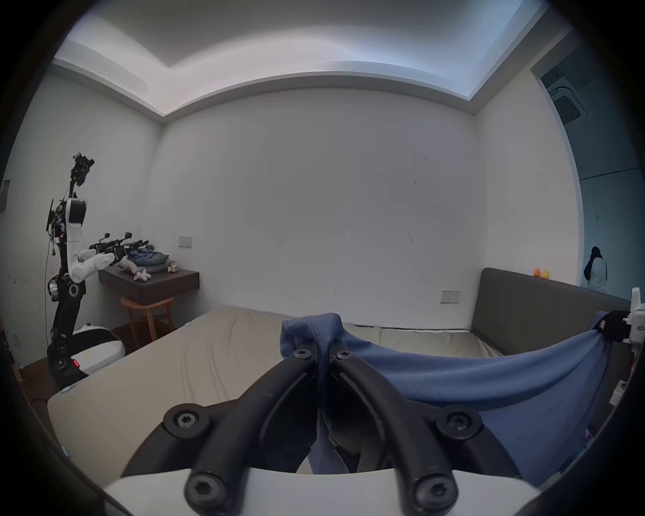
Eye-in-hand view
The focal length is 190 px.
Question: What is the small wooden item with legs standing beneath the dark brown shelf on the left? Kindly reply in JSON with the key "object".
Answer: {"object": "stool"}

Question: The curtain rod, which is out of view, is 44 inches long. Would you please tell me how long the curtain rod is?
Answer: 44 inches

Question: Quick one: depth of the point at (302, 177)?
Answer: approx. 4.1 ft

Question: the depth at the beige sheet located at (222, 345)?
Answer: approx. 2.7 ft

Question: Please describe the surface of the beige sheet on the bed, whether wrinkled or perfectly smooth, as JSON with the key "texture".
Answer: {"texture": "wrinkled"}

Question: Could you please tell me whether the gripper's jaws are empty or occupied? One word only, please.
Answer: Occupied

